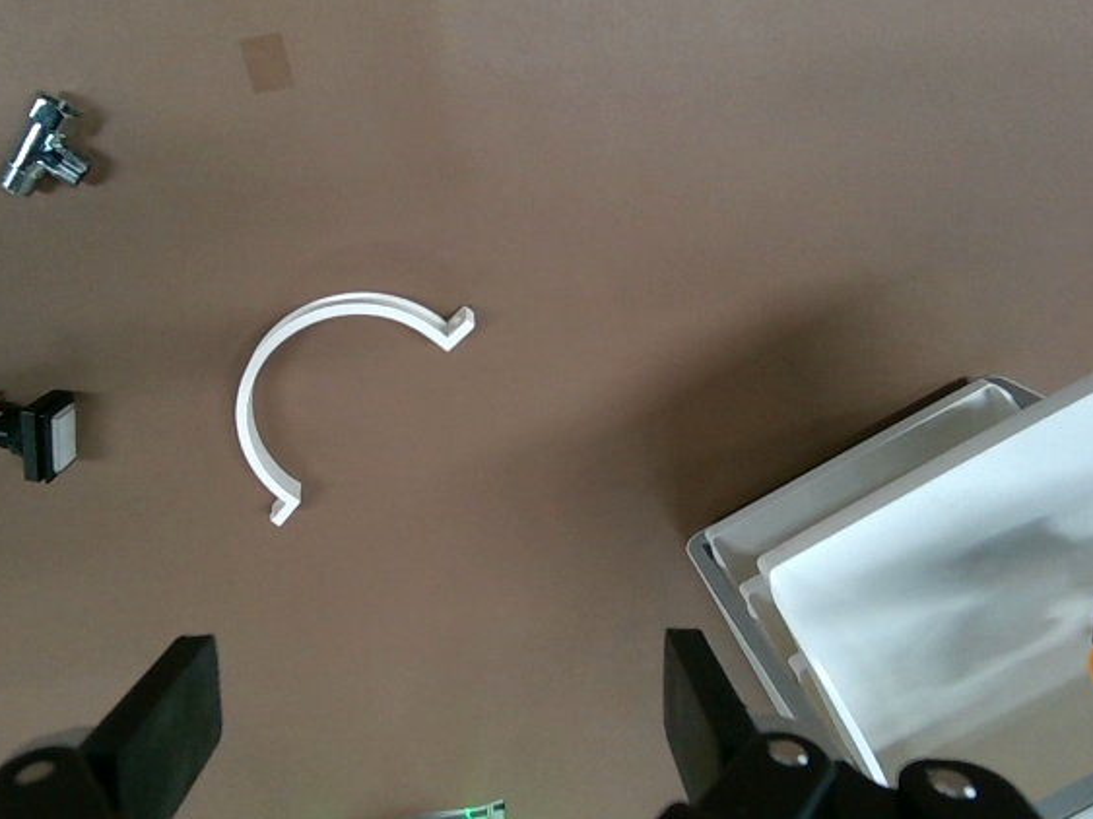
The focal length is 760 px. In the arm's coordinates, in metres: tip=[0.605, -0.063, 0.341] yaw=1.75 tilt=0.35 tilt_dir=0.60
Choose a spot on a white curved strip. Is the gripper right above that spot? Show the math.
White curved strip: at (406, 313)
Spot straight below the gripper: (394, 248)
Offset right in the picture ≈ 0.005 m
Offset up in the picture ≈ -0.039 m
Picture right, in the arm's axes = (cos(yaw), sin(yaw)) = (cos(1.75), sin(1.75)) = (-0.178, 0.984)
Picture up, in the arm's axes = (-sin(yaw), cos(yaw)) = (-0.984, -0.178)
Move = offset right × picture right + offset up × picture up = 0.005 × (-0.178, 0.984) + (-0.039) × (-0.984, -0.178) = (0.037, 0.012) m
Target = tip + move = (0.605, -0.063) + (0.037, 0.012) = (0.642, -0.051) m
Distance to move = √(0.037² + 0.012²) = 0.039 m
Lined up (within 0.02 m)? 0.039 ≥ 0.02, so no
